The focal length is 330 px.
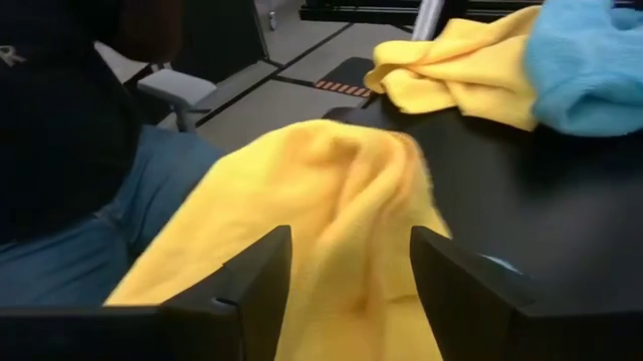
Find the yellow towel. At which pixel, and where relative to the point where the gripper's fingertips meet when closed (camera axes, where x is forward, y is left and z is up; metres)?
(332, 191), offset (0.027, 0.006, 0.014)

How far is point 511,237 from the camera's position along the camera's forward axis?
206mm

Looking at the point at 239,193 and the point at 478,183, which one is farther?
the point at 478,183

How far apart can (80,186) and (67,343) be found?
0.582m

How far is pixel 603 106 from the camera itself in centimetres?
22.6

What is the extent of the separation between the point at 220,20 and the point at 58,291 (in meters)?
2.361

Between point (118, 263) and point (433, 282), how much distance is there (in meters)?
0.573

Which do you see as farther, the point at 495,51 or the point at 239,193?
the point at 495,51

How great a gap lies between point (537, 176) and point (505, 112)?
6.4cm

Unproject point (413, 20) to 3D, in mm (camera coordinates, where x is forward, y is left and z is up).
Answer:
(498, -140, 247)

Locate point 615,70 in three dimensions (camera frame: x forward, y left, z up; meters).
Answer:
(0.219, -0.199, 0.075)

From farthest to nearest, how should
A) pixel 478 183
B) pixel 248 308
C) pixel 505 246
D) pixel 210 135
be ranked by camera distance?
1. pixel 210 135
2. pixel 478 183
3. pixel 505 246
4. pixel 248 308

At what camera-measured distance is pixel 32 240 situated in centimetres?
46.5

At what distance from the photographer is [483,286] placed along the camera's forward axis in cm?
6.6

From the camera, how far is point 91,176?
0.515m

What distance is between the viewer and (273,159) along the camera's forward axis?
14.1 centimetres

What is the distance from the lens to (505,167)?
250 millimetres

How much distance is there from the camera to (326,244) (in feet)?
0.366
